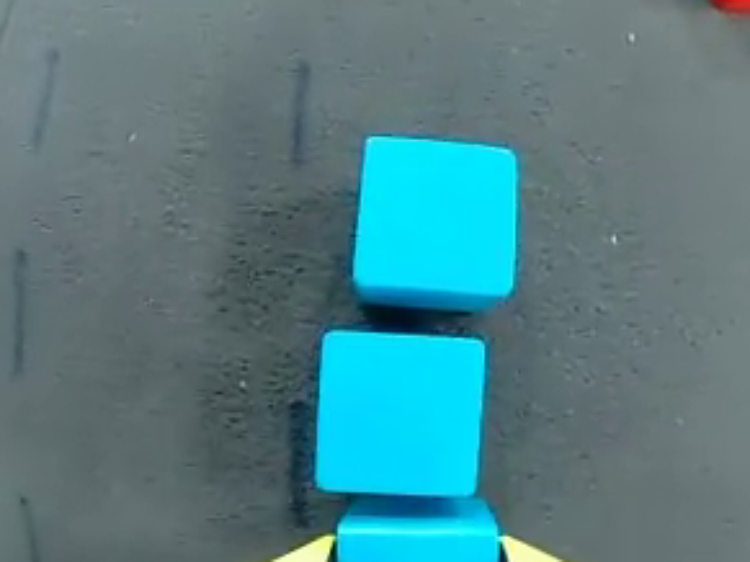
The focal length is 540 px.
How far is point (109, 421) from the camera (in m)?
0.124
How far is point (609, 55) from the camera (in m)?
0.136
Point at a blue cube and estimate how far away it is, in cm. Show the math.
Position in the image: (434, 199)
Opposite edges: (431, 306), (444, 142)
Span in the image = √((444 - 431)² + (306 - 142)²) = 165 px
Real span ≈ 3.2 cm
Depth = focal length × real span / span in the image = 540 × 3.2 / 165 = 10.5 cm
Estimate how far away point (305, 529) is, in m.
0.125
